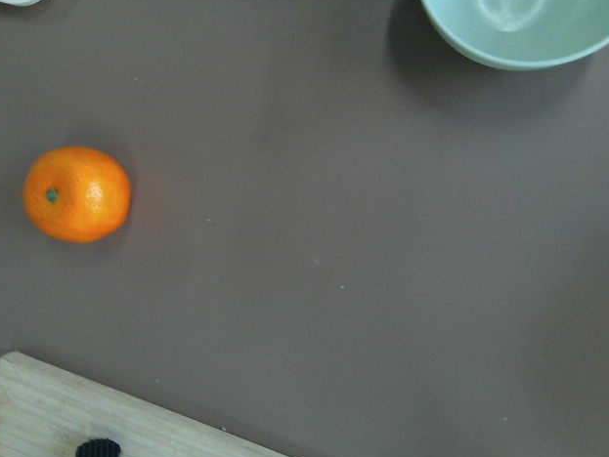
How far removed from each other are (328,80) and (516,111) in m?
0.133

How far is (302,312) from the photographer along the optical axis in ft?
1.129

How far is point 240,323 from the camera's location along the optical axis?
353mm

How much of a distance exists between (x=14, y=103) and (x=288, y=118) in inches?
9.50

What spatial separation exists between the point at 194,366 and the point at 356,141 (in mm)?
218

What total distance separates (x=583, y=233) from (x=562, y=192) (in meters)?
0.031

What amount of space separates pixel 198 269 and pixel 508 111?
255 mm

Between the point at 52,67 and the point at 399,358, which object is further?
the point at 52,67

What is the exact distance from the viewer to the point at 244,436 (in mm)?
356

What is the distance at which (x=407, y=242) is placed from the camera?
32.7 centimetres

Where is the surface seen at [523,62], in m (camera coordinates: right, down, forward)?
(0.126, -0.096, 0.259)

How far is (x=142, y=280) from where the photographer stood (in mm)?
368

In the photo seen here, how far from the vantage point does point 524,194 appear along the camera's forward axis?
31.1 centimetres

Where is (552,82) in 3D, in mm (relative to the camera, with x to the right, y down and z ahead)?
(168, -99, 305)

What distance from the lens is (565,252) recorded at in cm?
30.8

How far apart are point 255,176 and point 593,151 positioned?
23.6 cm

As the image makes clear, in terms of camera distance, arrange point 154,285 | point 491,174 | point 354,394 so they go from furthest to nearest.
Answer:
point 154,285 → point 354,394 → point 491,174

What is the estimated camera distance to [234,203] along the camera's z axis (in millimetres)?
350

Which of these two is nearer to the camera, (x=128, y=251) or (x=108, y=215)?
(x=108, y=215)

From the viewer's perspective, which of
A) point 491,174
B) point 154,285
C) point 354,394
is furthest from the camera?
point 154,285

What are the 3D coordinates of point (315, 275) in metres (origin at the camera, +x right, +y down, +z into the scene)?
(0.008, 0.036, 0.341)

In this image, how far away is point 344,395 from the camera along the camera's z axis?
1.119ft

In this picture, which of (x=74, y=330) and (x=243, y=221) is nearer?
(x=243, y=221)
